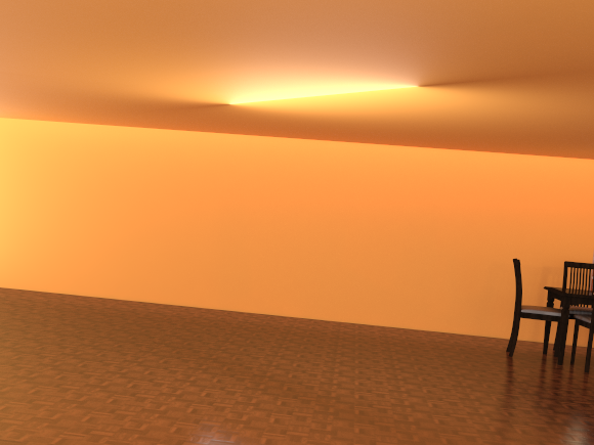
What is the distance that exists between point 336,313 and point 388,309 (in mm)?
503

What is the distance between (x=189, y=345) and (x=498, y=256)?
3.53m

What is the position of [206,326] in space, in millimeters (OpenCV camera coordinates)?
(-771, 889, 7668)

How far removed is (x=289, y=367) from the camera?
19.9 feet

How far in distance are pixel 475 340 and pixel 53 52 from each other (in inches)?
212

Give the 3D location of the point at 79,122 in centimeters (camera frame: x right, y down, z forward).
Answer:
(-206, -95, 851)

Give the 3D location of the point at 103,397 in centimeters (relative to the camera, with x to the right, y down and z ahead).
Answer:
(-100, 91, 462)

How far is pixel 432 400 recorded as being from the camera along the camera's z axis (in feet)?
17.8

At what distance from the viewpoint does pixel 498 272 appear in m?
8.83

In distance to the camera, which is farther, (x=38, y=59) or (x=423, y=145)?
(x=423, y=145)

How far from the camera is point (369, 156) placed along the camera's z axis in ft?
29.2

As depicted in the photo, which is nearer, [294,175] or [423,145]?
[423,145]

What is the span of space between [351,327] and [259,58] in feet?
15.8

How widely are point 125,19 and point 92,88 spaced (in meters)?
2.38

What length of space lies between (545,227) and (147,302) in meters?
3.89

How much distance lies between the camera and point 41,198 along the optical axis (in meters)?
9.11

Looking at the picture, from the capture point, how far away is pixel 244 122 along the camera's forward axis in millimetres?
7245

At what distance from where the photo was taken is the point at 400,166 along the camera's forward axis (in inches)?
349

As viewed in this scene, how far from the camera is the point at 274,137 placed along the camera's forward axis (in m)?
8.95

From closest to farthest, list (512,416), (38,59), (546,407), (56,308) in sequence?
(38,59), (512,416), (546,407), (56,308)

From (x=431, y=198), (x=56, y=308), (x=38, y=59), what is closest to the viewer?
(x=38, y=59)

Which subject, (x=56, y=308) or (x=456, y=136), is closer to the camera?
(x=456, y=136)

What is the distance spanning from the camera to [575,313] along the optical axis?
789 cm
